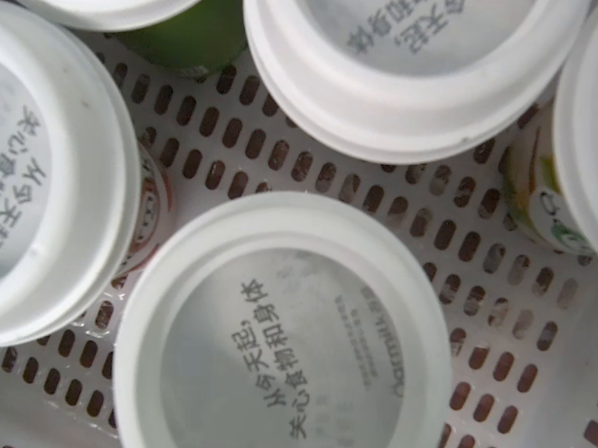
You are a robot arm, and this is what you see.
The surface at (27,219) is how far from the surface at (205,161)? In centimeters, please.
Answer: About 7.8 centimeters
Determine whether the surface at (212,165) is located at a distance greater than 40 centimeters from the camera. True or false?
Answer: False
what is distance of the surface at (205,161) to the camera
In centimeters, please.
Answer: About 17.3 centimeters
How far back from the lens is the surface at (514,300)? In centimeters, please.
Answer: About 16.2 centimeters
